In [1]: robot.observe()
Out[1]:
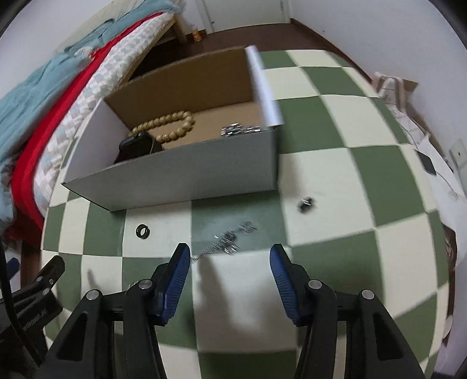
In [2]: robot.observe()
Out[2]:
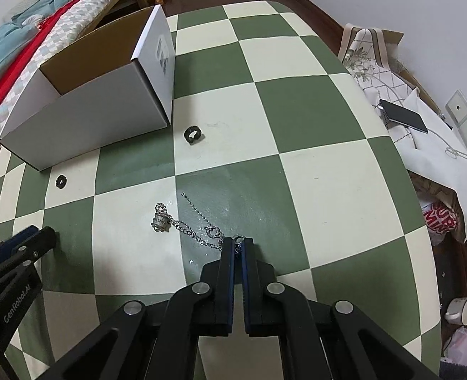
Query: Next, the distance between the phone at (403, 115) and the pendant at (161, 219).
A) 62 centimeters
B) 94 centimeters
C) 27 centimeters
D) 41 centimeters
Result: A) 62 centimeters
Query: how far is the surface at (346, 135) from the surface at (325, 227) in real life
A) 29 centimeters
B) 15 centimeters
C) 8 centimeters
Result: C) 8 centimeters
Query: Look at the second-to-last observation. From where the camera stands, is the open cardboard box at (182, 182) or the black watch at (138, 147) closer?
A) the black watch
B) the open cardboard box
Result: B) the open cardboard box
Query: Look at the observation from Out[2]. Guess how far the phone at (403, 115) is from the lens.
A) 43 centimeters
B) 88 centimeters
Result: A) 43 centimeters
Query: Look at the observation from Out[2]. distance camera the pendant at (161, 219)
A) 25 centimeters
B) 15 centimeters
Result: B) 15 centimeters
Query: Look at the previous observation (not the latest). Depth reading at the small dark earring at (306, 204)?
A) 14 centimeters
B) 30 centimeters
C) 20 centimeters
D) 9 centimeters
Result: A) 14 centimeters
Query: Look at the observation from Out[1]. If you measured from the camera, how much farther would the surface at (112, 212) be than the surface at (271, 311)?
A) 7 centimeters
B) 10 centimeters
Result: A) 7 centimeters
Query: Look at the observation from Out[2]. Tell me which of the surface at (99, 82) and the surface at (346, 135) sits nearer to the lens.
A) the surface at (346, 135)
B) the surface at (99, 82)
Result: B) the surface at (99, 82)
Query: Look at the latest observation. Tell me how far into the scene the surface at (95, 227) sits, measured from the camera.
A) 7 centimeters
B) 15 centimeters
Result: B) 15 centimeters
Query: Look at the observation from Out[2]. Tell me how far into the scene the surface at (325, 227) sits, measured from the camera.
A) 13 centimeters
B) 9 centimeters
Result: A) 13 centimeters
